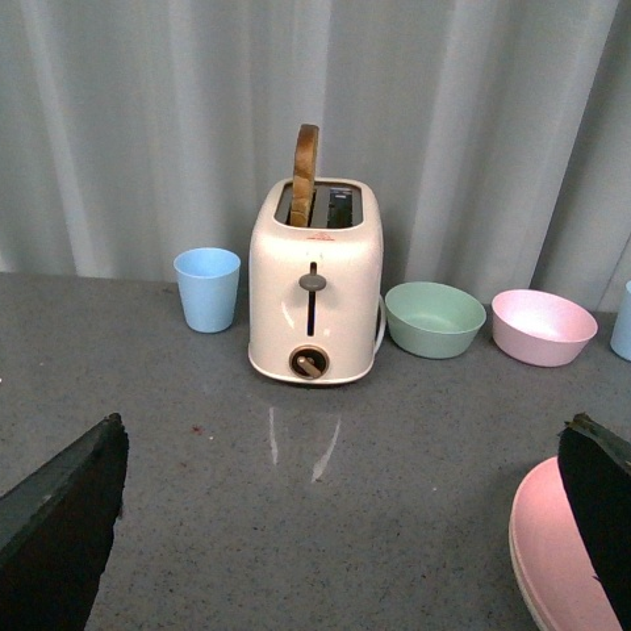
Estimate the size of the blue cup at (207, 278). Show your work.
Actual size ≈ 10.9 cm
Opposite edges: (207, 247), (207, 331)
Apparent size = 331 - 247 = 84 px
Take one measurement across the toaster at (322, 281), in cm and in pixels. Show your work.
Actual size ≈ 12.5 cm
Opposite edges: (250, 281), (380, 281)
Apparent size = 380 - 250 = 130 px
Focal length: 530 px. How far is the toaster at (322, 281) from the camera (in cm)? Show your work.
Distance = focal length * actual size / apparent size = 530 * 12.5 / 130 = 51.0 cm
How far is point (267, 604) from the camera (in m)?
0.359
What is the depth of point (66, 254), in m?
0.773
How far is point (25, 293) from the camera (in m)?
0.733
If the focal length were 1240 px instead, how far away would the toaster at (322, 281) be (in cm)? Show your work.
Distance = focal length * actual size / apparent size = 1240 * 12.5 / 130 = 119.2 cm
